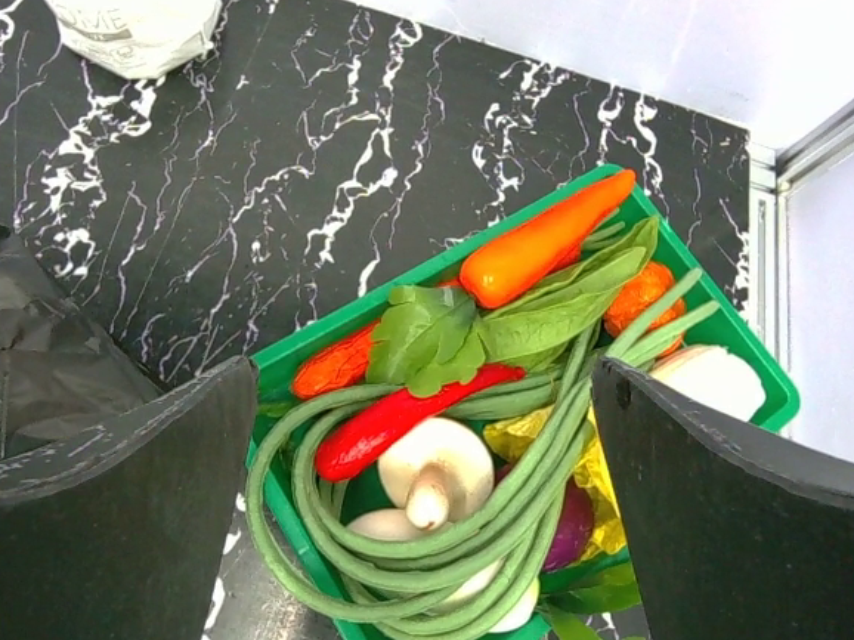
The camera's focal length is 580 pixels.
The black trash bag located at x=40, y=374 — left of the gripper or not? (yes/no) -> yes
The orange vegetable located at x=510, y=263 — left of the gripper or not? (yes/no) -> no
The red pepper located at x=356, y=445 — left of the gripper or not? (yes/no) -> yes
Please report the distance between the lens and the black trash bag located at x=40, y=374. Use cm. A rough figure will do. -> Close to 17 cm.
How much reach is still needed along the approach axis to get level with the red pepper located at x=356, y=445? Use cm. A rough figure will do. -> Approximately 9 cm.
